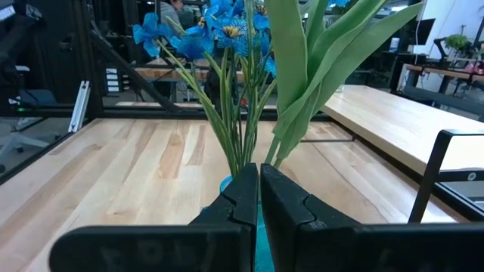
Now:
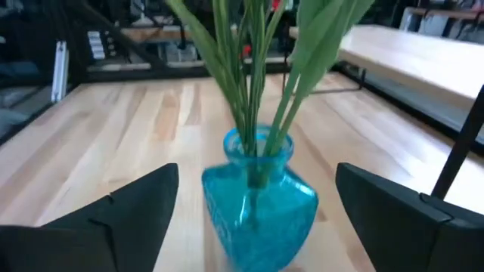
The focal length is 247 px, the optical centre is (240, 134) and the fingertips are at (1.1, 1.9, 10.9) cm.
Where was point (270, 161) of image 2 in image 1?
[256, 206]
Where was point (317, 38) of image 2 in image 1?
[290, 120]
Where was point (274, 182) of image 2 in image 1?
[259, 223]
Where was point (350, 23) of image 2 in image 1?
[315, 109]
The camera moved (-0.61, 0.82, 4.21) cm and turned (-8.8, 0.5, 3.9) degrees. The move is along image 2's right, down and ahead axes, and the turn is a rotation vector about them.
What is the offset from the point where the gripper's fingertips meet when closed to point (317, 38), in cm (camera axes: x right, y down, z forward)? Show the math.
Same point in image 1: (290, 120)
Lens distortion: small
Without the rotation = (290, 120) rotated by (8.8, -0.5, -3.9) degrees = (286, 78)
Disparity in y = 78 − 38 = 40 px
Pixels from centre = 78 − 134 = -56 px
Depth = (focal length × move down − pixels from centre × move ahead) / disparity = (247 × 0.82 − (-56) × 4.21) / 40 = (202.54 − (-235.76)) / 40 = 438.3 / 40 = 11.0 cm
Right of the camera = (x − centre x) × depth / focal length = (317 − 240) × 11.0 / 247 = 3.4 cm
Down from the camera = (y − centre y) × depth / focal length = (38 − 134) × 11.0 / 247 = -4.3 cm
Offset = (right, down, depth) − fingertips = (3.4, -4.3, 11.0) − (1.1, 1.9, 10.9) = (2.3, -6.2, 0.1) cm
Would closing now pinch that exact spot? no
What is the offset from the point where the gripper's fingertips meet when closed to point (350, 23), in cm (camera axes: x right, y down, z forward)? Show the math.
Same point in image 1: (315, 109)
Lens distortion: small
Without the rotation = (315, 109) rotated by (8.8, -0.5, -3.9) degrees = (312, 65)
Disparity in y = 65 − 23 = 42 px
Pixels from centre = 65 − 134 = -69 px
Depth = (focal length × move down − pixels from centre × move ahead) / disparity = (247 × 0.82 − (-69) × 4.21) / 42 = (202.54 − (-290.49)) / 42 = 493.03 / 42 = 11.7 cm
Right of the camera = (x − centre x) × depth / focal length = (350 − 240) × 11.7 / 247 = 5.2 cm
Down from the camera = (y − centre y) × depth / focal length = (23 − 134) × 11.7 / 247 = -5.3 cm
Offset = (right, down, depth) − fingertips = (5.2, -5.3, 11.7) − (1.1, 1.9, 10.9) = (4.1, -7.2, 0.8) cm
Would closing now pinch that exact spot? no
